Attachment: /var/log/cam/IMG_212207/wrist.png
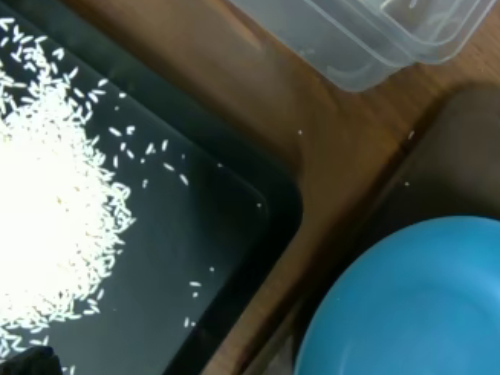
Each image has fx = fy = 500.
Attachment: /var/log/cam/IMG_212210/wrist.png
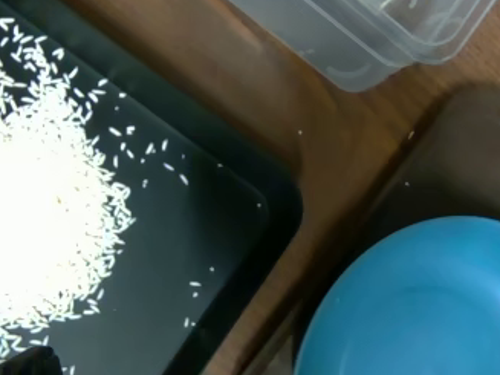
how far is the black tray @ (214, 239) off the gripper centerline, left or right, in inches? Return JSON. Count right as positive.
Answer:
{"right_in": -1.8}
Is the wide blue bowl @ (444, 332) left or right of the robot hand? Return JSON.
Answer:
{"value": "right"}
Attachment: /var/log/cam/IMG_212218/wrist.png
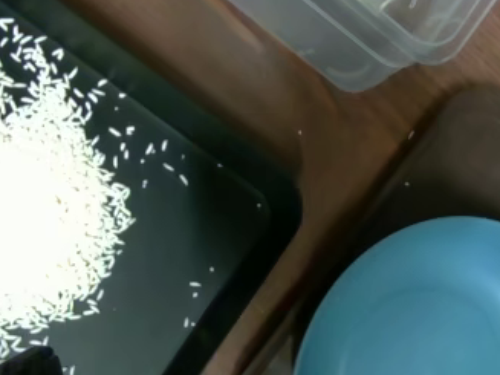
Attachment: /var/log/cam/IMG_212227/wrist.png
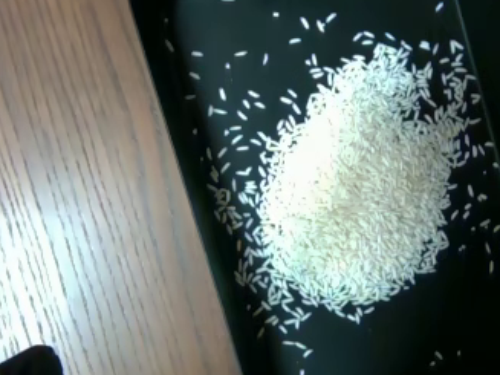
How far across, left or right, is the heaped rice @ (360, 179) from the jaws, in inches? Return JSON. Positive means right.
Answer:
{"right_in": 1.4}
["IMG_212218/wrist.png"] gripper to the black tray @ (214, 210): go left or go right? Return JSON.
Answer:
{"value": "left"}
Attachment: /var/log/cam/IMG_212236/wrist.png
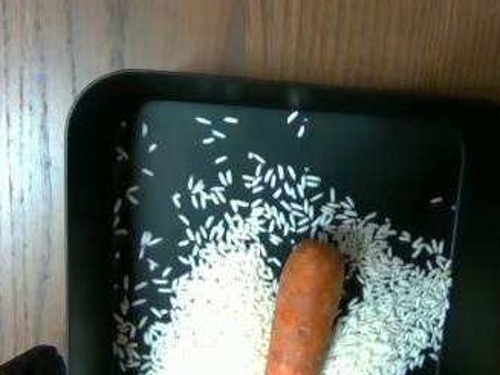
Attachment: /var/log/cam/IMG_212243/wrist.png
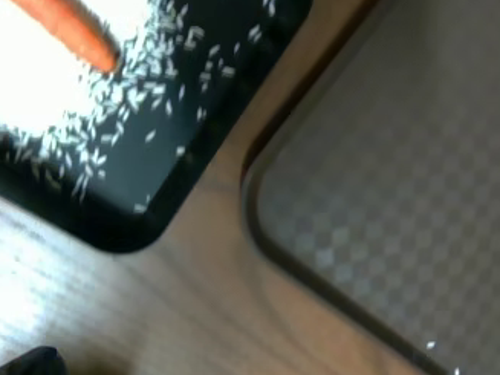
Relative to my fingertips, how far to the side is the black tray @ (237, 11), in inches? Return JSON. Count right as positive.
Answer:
{"right_in": -1.3}
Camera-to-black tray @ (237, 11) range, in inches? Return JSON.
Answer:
{"value_in": 11.4}
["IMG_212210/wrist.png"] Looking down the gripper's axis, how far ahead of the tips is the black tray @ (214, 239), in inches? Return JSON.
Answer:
{"value_in": 7.0}
